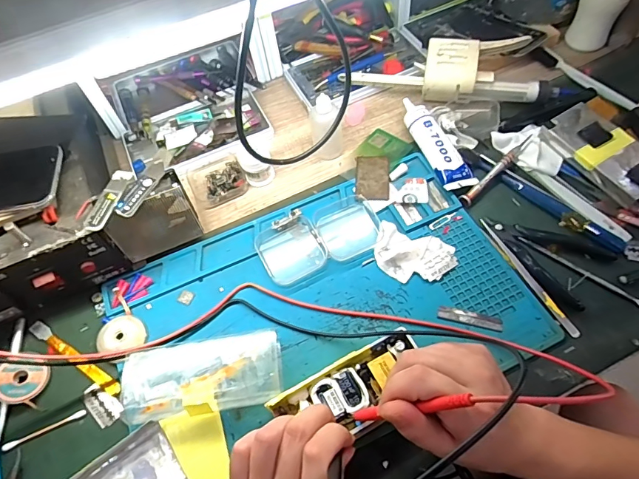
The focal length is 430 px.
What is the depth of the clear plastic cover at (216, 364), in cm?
37.4
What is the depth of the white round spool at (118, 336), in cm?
41.2
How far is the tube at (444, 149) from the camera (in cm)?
49.4
